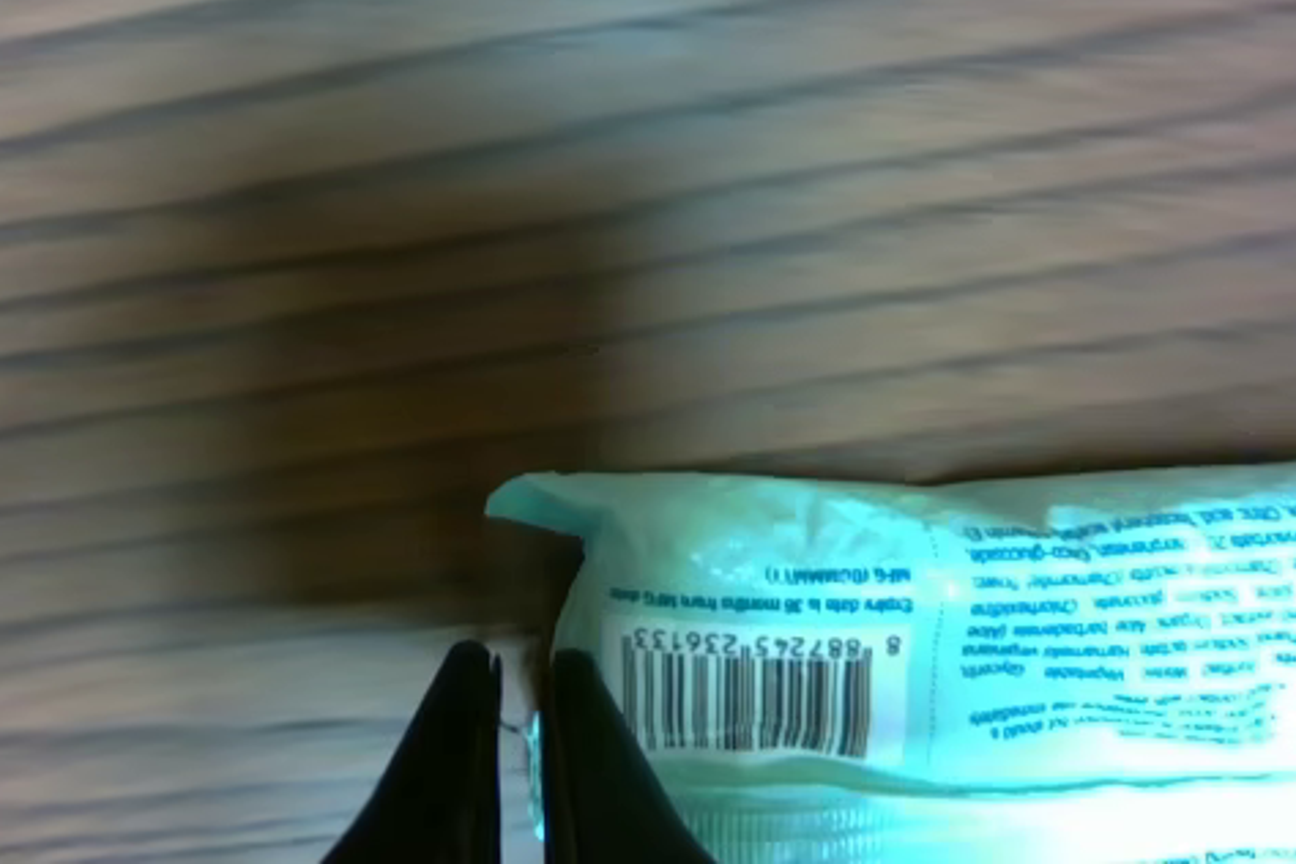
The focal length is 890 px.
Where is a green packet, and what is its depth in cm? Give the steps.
Position in the image: (1007, 641)
Opposite edges: (958, 484), (964, 790)
Size in pixels = √((964 − 958)² + (790 − 484)²) = 306 px
True size ≈ 3.8 cm
Distance = focal length × true size ÷ size in pixels = 890 × 3.8 ÷ 306 = 11.1 cm
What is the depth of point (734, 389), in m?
0.104
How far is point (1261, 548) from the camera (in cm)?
10.4
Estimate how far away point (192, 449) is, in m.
0.101
